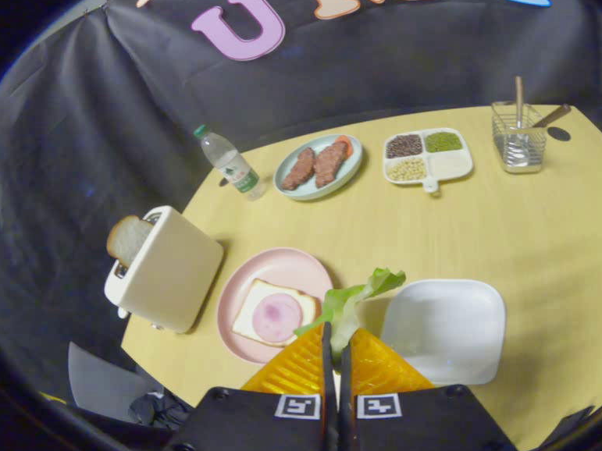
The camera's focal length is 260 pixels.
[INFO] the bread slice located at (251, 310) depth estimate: 14.5 in
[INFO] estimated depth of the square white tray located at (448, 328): 9.6 in
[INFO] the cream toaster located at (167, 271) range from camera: 16.0 in
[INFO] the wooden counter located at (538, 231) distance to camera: 9.9 in
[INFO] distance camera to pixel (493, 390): 6.4 in
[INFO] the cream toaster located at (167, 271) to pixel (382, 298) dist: 14.1 in
